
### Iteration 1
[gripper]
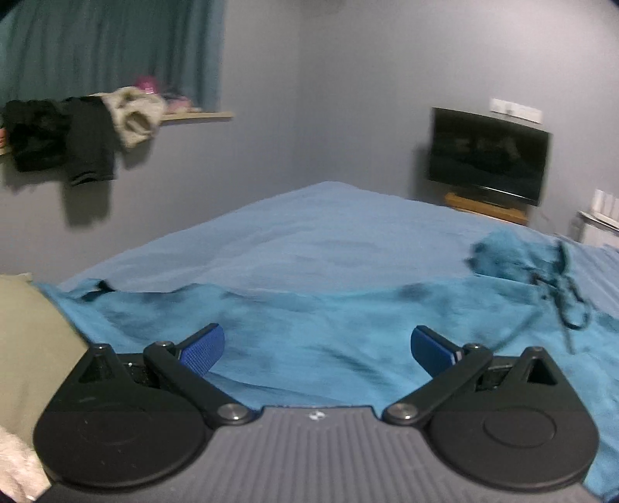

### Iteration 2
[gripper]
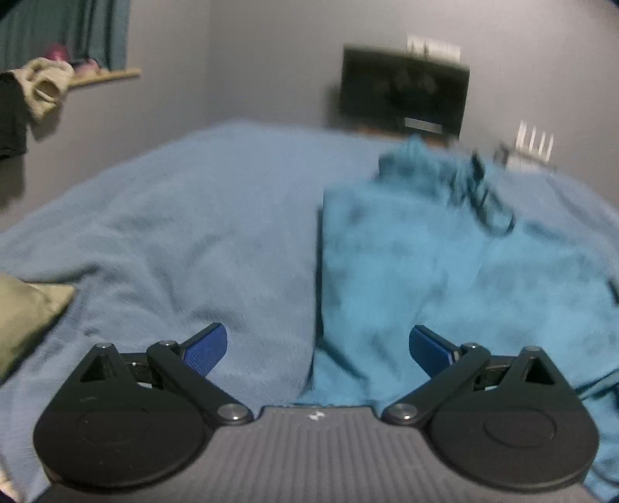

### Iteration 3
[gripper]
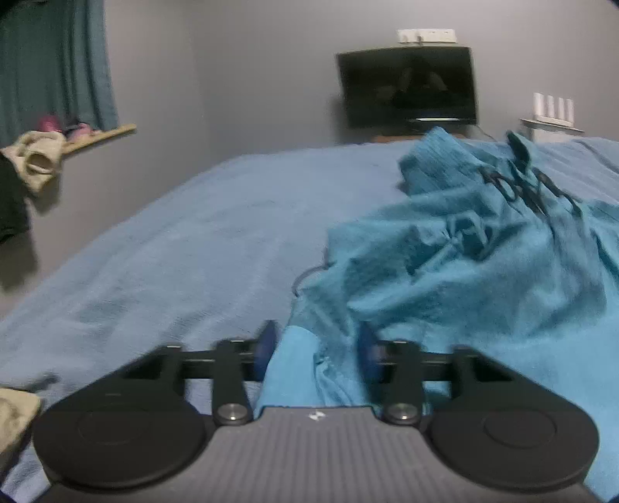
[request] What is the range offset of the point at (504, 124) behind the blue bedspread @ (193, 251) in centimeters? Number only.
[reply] 105.1
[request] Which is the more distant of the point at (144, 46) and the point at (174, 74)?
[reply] point at (174, 74)
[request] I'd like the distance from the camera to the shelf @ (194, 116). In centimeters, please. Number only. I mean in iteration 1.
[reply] 154.5
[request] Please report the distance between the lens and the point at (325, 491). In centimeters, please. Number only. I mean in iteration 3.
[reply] 3.8
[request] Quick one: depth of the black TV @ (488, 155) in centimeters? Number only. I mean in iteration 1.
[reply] 160.6
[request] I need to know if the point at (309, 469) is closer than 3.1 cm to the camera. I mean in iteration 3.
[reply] nope
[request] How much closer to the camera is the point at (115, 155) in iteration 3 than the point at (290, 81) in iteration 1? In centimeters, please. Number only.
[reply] 75.5
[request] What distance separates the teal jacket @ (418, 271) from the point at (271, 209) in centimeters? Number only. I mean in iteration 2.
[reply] 24.4
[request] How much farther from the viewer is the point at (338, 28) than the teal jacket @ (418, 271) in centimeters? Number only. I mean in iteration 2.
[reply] 129.5
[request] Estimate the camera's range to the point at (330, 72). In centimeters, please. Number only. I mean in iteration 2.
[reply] 178.6
